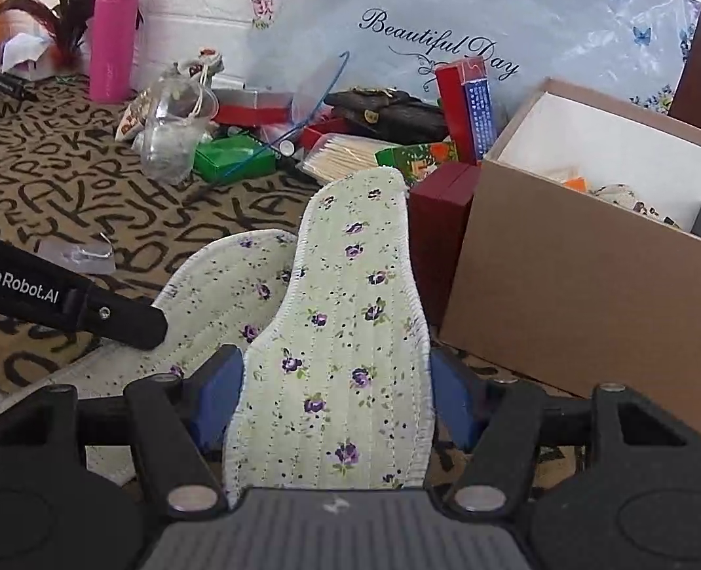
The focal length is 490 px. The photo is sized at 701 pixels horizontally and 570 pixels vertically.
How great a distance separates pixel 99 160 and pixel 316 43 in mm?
259

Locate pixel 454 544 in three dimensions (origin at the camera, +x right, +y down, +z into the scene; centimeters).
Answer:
(1.2, 3.1, 5.1)

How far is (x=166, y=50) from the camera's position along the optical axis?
59.8 cm

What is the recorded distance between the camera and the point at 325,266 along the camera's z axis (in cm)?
15.5

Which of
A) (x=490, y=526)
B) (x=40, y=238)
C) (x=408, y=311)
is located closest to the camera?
(x=490, y=526)

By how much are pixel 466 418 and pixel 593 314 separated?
0.168m

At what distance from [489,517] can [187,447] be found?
0.150ft

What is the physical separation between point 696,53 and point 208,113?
480 mm

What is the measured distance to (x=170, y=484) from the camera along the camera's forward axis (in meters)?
0.061

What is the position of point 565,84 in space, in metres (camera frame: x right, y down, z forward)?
(0.199, -0.180, 0.390)

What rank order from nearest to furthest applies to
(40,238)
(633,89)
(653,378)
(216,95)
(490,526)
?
1. (490,526)
2. (653,378)
3. (40,238)
4. (633,89)
5. (216,95)

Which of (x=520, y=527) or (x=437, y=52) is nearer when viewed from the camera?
(x=520, y=527)

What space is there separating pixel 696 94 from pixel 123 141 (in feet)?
1.907

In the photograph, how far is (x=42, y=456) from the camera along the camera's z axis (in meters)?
0.061

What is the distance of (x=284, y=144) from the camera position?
44.0 centimetres

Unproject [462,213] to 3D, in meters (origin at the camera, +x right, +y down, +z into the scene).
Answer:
(0.059, -0.037, 0.251)

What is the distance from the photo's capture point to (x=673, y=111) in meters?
0.373

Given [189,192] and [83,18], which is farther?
[83,18]

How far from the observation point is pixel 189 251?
13.02 inches

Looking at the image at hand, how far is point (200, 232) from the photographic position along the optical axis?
1.149 ft

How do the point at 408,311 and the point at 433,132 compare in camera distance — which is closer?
the point at 408,311

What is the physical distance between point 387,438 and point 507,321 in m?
0.155

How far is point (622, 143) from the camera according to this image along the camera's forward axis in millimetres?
388
